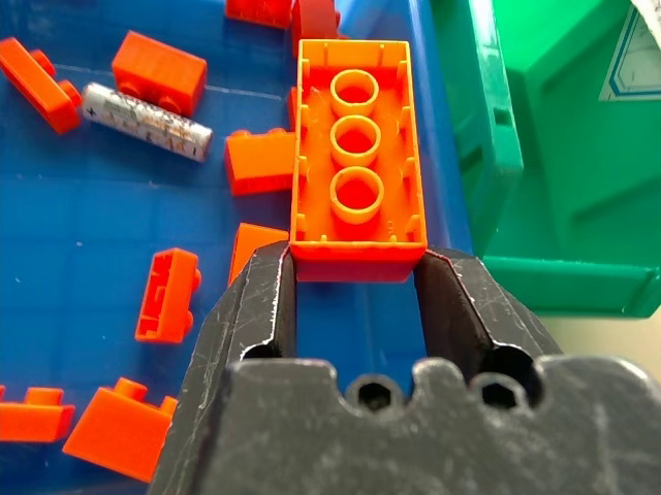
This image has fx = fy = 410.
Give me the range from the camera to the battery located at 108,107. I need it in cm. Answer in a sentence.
Along the camera's viewing axis, the battery located at 108,107 is 16.3 centimeters out.

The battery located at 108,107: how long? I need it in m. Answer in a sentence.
The longest side of the battery located at 108,107 is approximately 0.052 meters.

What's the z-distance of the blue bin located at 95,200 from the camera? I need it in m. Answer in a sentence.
The estimated depth of the blue bin located at 95,200 from the camera is 0.161 meters.

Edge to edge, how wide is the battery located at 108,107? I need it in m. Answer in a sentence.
The real-world width of the battery located at 108,107 is close to 0.015 meters.

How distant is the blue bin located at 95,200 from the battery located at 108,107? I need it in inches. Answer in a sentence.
The 3D distance between the battery located at 108,107 and the blue bin located at 95,200 comes to 1.5 inches.

